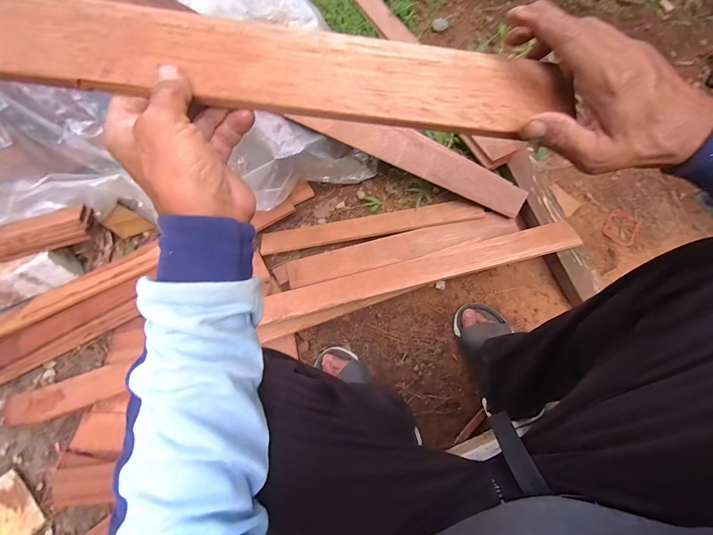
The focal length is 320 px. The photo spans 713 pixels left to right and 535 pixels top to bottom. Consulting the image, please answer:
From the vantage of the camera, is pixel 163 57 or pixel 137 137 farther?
pixel 163 57

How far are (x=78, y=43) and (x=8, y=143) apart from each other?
74.6cm

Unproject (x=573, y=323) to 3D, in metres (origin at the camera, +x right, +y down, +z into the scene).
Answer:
(0.252, 0.065, 0.371)

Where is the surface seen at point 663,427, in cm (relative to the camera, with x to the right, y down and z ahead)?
(26.0, 13.5, 27.0)

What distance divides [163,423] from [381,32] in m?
1.180

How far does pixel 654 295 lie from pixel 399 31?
1017mm

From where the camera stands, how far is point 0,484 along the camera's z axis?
62.2 centimetres

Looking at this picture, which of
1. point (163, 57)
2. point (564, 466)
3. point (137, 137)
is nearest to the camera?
point (137, 137)

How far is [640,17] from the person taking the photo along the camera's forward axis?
3.105 feet

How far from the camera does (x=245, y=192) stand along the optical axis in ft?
0.720

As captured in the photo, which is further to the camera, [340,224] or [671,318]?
[340,224]

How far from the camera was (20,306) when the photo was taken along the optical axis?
731 mm

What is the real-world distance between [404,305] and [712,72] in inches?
41.13

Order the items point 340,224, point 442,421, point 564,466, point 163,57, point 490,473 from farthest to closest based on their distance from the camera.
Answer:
point 340,224
point 442,421
point 490,473
point 564,466
point 163,57

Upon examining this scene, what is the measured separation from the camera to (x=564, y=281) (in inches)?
26.39

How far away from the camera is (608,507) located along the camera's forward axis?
279 mm

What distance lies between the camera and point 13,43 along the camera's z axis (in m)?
0.212

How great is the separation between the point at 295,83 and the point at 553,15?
0.578 ft

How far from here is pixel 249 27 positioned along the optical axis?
23.0 centimetres

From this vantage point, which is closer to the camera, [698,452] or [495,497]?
[698,452]

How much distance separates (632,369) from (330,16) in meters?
1.219

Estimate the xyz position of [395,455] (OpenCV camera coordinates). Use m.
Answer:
(0.039, 0.185, 0.314)

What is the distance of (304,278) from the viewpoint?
28.21 inches
